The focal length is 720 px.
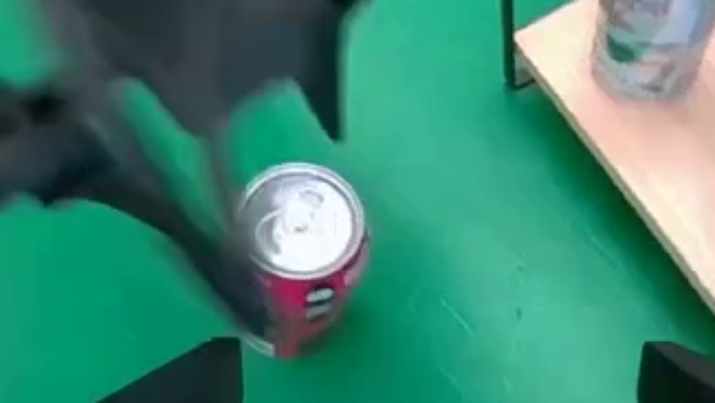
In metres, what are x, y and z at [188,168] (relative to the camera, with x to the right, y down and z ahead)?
(-0.111, -0.021, 0.478)

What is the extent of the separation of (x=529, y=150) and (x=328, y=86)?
0.187m

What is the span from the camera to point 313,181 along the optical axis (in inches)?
12.79

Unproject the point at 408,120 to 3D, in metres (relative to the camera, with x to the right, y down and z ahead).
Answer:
(0.033, -0.053, 0.477)

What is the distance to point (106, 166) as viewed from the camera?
0.811 ft

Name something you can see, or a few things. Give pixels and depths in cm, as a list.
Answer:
- shelf [700, 267]: 34.9 cm

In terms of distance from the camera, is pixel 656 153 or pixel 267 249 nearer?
pixel 267 249

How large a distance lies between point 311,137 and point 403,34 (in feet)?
0.328

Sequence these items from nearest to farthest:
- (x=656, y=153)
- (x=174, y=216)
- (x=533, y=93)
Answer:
(x=174, y=216) → (x=656, y=153) → (x=533, y=93)

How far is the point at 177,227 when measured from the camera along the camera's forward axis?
0.285 m

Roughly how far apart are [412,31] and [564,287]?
21.1 cm

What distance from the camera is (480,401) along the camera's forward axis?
386 mm

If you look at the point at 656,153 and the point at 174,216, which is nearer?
the point at 174,216

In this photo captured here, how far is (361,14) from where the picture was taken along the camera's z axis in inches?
20.59

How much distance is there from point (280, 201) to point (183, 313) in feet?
0.521

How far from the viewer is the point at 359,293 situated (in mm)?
428

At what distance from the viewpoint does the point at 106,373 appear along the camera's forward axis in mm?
436

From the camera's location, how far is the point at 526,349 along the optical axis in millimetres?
394
